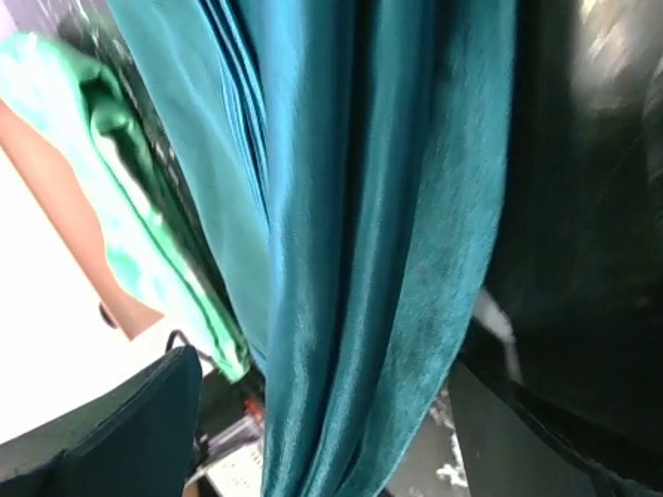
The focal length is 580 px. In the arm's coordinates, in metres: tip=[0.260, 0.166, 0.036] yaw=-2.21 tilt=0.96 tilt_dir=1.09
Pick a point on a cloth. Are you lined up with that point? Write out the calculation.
Cloth: pixel (326, 63)
Spot straight below the gripper: (409, 302)
Gap right in the picture ≈ -0.011 m
Gap up in the picture ≈ 0.078 m
Picture right, in the arm's axes = (cos(yaw), sin(yaw)) = (cos(-2.21), sin(-2.21)) = (-0.597, -0.803)
Picture up, in the arm's axes = (-sin(yaw), cos(yaw)) = (0.803, -0.597)
Move = gap right · picture right + gap up · picture up = -0.011 · (-0.597, -0.803) + 0.078 · (0.803, -0.597) = (0.069, -0.038) m
New position = tip + move = (0.260, 0.166) + (0.069, -0.038) = (0.329, 0.128) m
Length of the move = √(0.069² + (-0.038)²) = 0.079 m
Lined up (within 0.02 m)? 0.079 ≥ 0.02, so no
